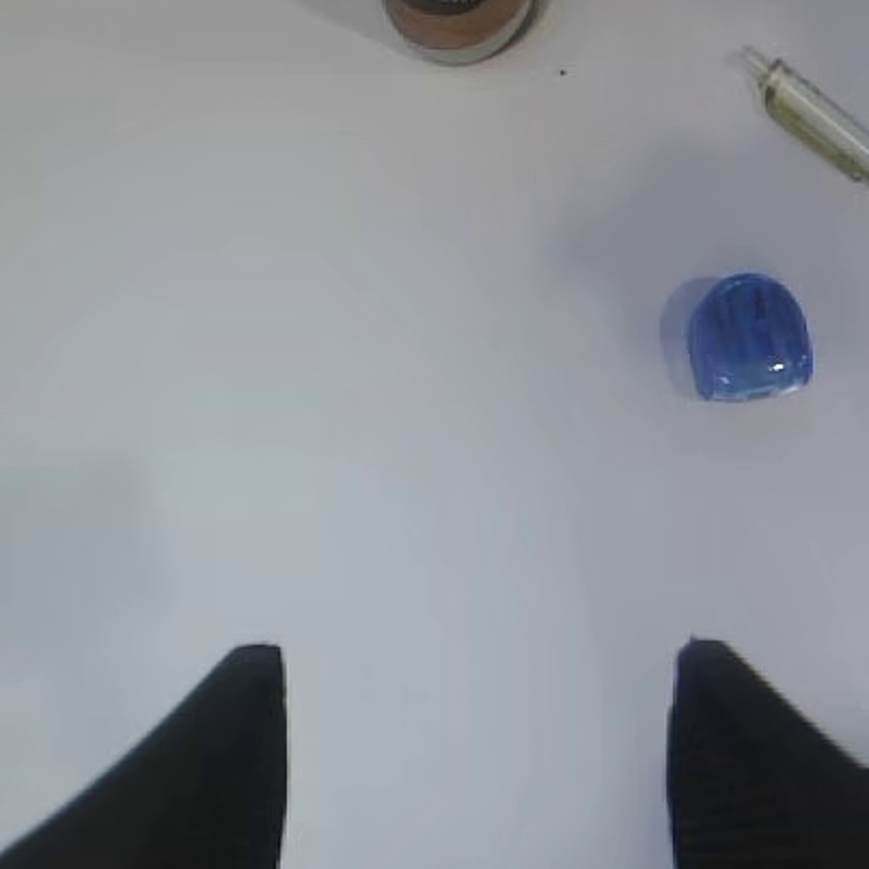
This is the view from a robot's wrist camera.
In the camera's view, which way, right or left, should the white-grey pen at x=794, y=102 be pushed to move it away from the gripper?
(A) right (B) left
A
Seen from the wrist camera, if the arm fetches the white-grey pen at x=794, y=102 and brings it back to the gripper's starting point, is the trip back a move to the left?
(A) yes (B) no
A
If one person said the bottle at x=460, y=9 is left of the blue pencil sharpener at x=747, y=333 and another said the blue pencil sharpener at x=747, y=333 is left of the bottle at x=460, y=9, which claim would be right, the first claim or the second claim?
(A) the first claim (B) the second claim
A
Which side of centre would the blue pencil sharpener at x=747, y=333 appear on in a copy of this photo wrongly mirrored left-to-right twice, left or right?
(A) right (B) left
A
